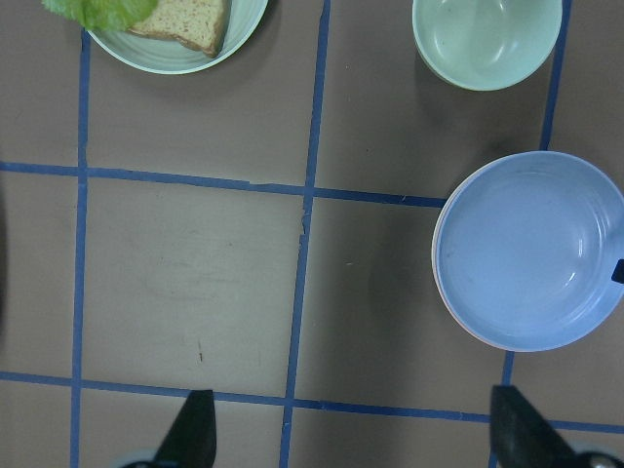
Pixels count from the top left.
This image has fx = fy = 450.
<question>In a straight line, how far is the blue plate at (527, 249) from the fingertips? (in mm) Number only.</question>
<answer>395</answer>
